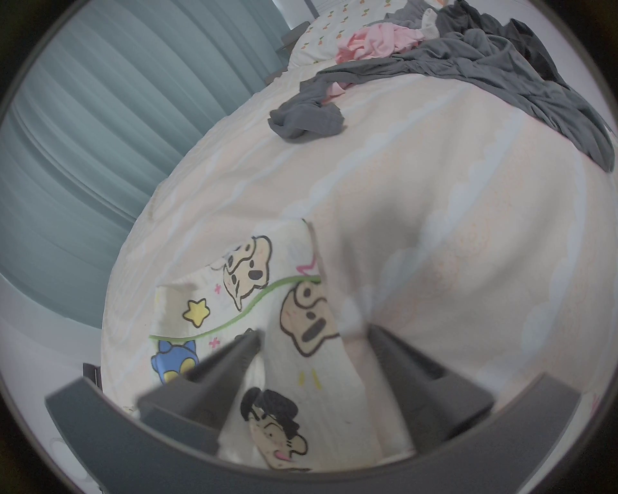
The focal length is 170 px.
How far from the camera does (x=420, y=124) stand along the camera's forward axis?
0.334 ft

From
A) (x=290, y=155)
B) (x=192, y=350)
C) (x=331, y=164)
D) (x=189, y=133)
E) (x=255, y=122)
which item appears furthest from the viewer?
(x=189, y=133)

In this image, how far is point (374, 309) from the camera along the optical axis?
6.7 centimetres

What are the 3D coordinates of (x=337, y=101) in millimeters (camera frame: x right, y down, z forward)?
(39, -196, 177)

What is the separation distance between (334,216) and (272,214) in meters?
0.049

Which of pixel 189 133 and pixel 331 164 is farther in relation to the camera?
pixel 189 133

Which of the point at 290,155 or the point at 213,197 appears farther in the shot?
the point at 213,197

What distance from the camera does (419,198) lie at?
79 mm

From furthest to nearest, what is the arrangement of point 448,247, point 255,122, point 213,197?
point 255,122 → point 213,197 → point 448,247

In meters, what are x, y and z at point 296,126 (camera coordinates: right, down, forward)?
(-0.011, -0.117, 0.139)

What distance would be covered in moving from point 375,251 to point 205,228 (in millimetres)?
165

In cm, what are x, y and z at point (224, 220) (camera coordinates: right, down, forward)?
(-8.1, -2.6, 14.9)

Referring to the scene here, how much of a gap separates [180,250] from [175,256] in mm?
14

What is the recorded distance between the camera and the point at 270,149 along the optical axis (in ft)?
0.576

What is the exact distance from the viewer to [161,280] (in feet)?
0.559

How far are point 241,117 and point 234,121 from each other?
40 millimetres

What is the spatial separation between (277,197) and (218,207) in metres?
0.083

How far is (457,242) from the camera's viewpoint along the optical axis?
0.201 ft

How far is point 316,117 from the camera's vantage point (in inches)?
5.34

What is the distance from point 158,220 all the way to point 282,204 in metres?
0.371

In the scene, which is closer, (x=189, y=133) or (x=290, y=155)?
(x=290, y=155)

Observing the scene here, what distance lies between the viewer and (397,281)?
6.8 cm

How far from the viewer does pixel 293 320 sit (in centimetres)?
6.6
